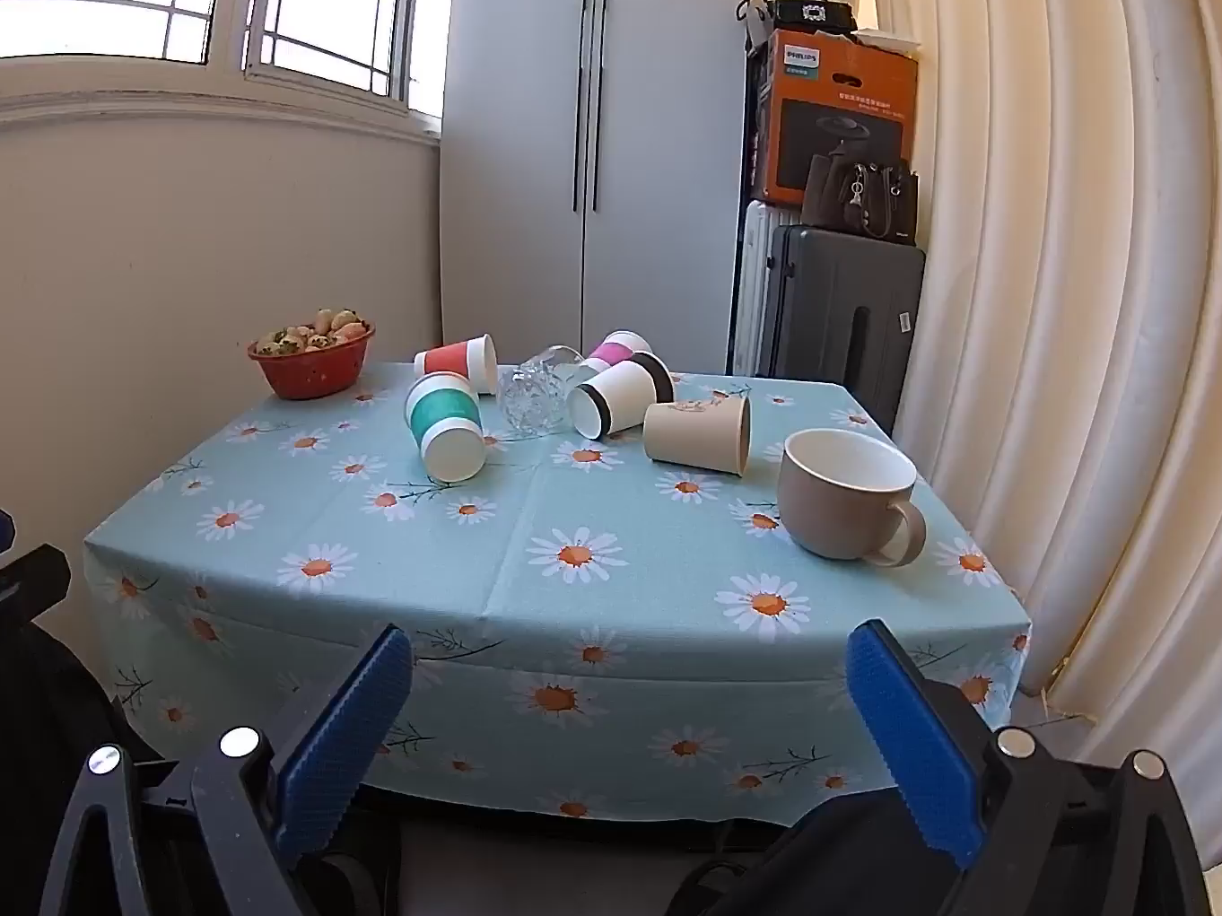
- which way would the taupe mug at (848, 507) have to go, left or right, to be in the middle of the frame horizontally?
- left
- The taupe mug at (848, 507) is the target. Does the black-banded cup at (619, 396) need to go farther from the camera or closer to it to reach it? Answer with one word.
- closer
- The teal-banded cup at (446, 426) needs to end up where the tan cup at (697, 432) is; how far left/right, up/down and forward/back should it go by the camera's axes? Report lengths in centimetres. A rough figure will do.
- right: 21 cm, down: 0 cm and forward: 3 cm
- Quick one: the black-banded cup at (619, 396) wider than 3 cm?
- yes
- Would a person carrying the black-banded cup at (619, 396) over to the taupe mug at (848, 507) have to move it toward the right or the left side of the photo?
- right
